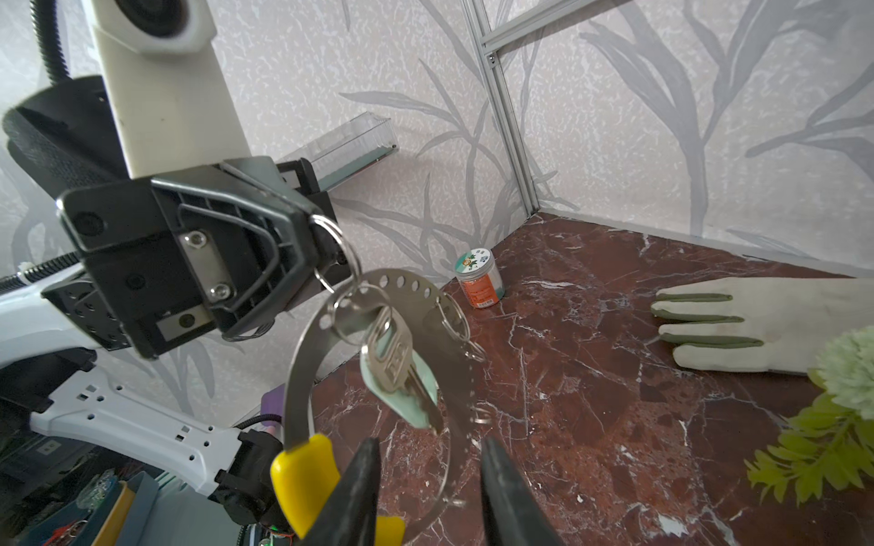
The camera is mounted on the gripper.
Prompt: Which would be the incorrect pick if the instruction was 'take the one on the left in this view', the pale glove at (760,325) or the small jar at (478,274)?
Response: the pale glove

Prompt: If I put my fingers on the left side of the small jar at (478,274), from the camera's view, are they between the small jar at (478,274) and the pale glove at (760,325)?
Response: no

